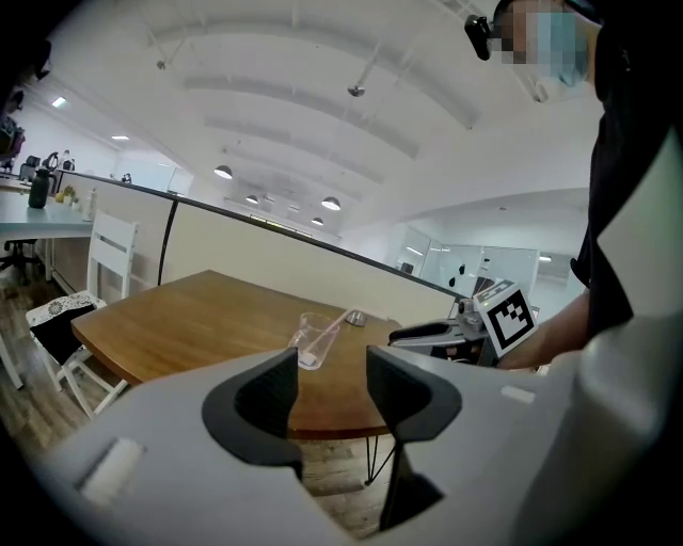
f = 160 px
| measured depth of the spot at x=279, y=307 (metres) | 0.55 |
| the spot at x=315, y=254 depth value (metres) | 0.75 |
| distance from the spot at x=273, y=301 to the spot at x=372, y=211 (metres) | 4.58 |
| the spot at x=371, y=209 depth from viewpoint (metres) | 4.65 |
